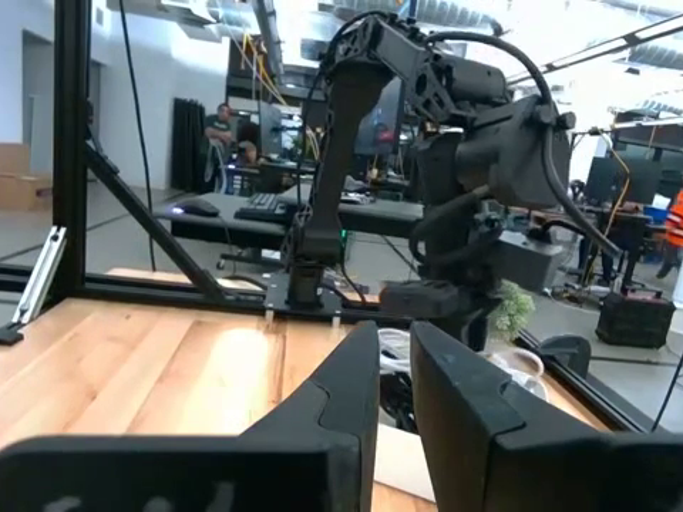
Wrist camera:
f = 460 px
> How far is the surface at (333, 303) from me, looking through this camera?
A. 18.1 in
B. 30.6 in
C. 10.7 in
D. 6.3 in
B.
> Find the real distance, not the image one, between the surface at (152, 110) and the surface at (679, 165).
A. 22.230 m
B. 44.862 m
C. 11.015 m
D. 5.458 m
D.
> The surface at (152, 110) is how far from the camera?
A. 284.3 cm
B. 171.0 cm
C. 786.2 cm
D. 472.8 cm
D.
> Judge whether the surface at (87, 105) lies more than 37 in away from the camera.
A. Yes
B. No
B.
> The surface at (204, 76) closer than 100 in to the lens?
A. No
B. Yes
A.
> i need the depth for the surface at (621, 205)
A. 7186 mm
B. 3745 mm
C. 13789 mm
B.
